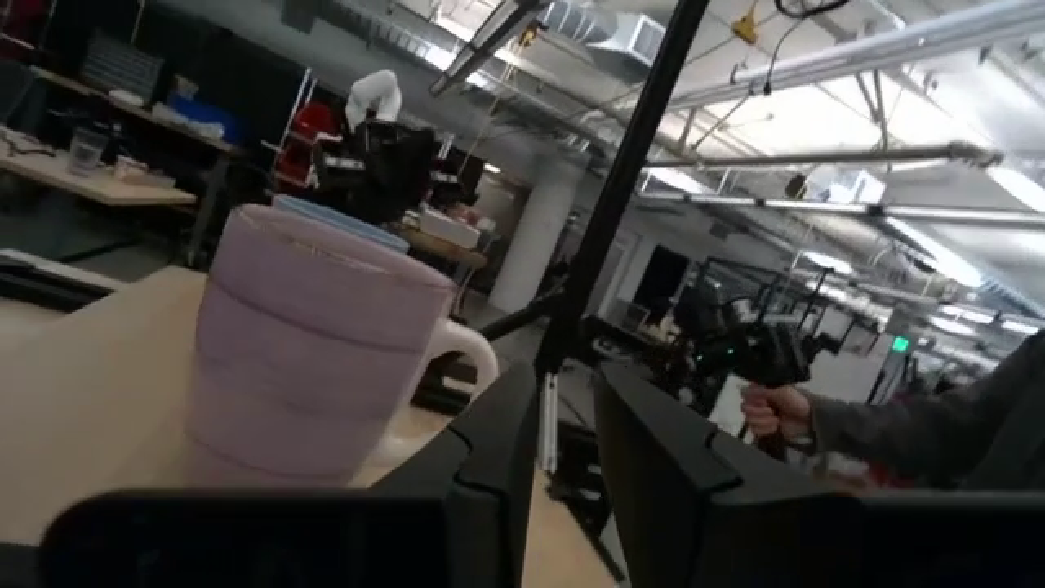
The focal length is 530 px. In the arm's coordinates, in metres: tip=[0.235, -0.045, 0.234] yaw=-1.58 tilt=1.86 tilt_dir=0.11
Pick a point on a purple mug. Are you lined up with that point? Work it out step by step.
Purple mug: at (312, 368)
Spot straight below the gripper: below the picture
Gap right in the picture ≈ -0.075 m
Gap up in the picture ≈ 0.071 m
Picture right, in the arm's axes = (cos(yaw), sin(yaw)) = (cos(-1.58), sin(-1.58)) = (-0.009, -1.000)
Picture up, in the arm's axes = (-sin(yaw), cos(yaw)) = (1.000, -0.009)
Move = gap right × picture right + gap up × picture up = -0.075 × (-0.009, -1.000) + 0.071 × (1.000, -0.009) = (0.072, 0.074) m
Goal = tip + move = (0.235, -0.045) + (0.072, 0.074) = (0.307, 0.029) m
Length of the move = √(0.072² + 0.074²) = 0.103 m
Lined up (within 0.02 m)? 0.103 ≥ 0.02, so no
